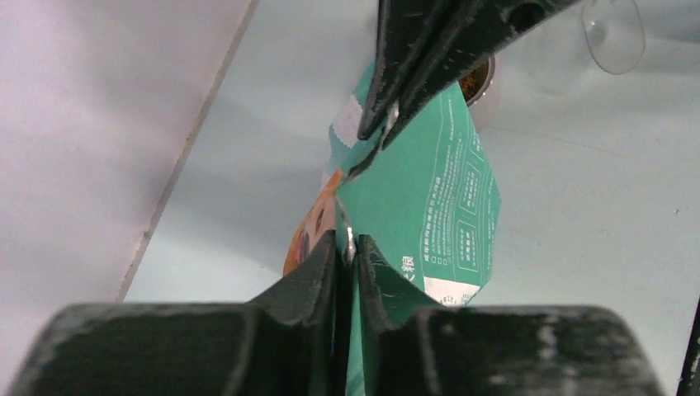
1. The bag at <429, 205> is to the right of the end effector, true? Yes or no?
Yes.
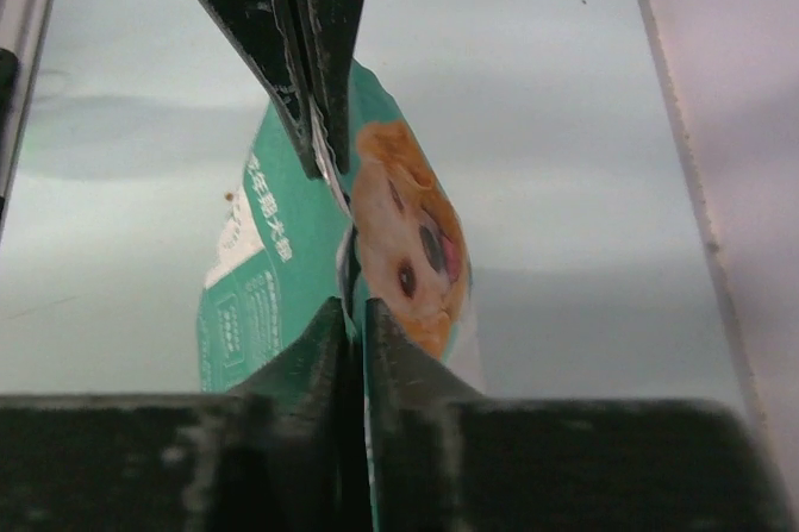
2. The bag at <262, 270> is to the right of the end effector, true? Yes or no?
No.
